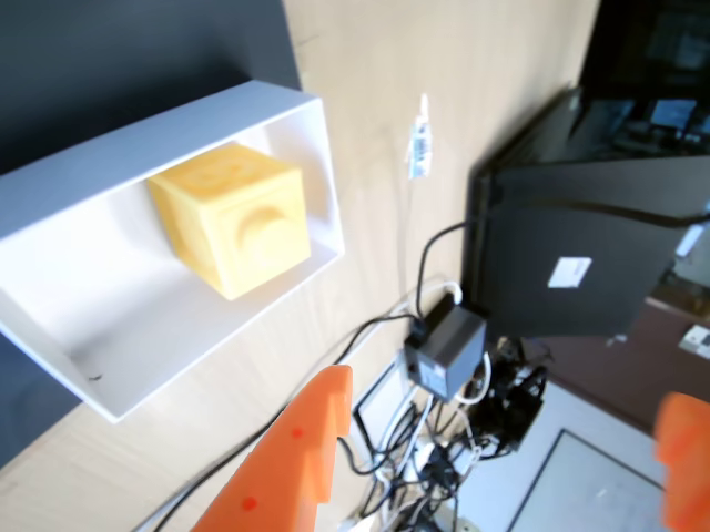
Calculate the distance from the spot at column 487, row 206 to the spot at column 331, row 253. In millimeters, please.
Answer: Roughly 252 mm.
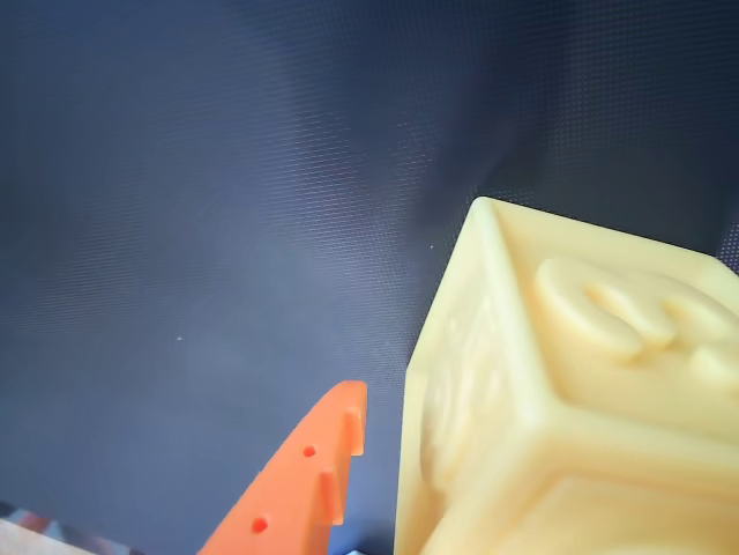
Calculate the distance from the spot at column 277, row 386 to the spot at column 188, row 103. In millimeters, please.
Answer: Roughly 136 mm.
